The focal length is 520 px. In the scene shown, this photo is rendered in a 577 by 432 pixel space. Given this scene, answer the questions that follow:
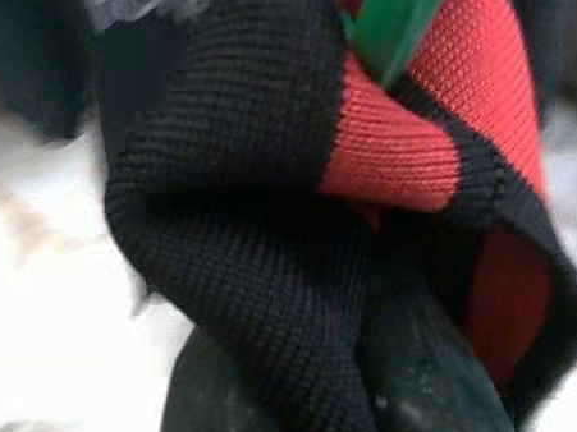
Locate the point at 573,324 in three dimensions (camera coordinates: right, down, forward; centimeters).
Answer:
(3.8, 1.4, 7.0)

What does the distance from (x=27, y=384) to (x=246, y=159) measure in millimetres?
788

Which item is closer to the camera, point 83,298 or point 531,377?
point 531,377

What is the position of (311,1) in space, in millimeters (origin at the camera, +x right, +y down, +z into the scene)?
(2, -23, 54)

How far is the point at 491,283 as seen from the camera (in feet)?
0.247

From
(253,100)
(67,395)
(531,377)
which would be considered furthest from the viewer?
(67,395)

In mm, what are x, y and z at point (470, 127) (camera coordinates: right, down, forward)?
(21, -10, 61)

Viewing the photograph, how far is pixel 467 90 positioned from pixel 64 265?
84.4cm

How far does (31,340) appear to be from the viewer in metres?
0.745

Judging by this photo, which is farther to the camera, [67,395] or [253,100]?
[67,395]

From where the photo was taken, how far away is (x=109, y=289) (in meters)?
0.793

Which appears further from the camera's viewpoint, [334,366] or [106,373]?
[106,373]

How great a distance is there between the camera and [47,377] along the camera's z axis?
715mm

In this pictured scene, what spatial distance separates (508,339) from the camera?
7.6 cm

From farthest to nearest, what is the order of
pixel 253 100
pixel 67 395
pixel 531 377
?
pixel 67 395
pixel 531 377
pixel 253 100

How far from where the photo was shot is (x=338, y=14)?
0.185ft

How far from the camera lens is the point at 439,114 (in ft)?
0.202

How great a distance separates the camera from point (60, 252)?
824mm

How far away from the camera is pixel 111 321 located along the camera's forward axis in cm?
76.4

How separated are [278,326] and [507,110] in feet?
0.124

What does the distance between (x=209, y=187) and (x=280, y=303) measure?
1.5 centimetres

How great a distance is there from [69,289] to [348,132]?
823 mm

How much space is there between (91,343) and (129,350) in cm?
5.9
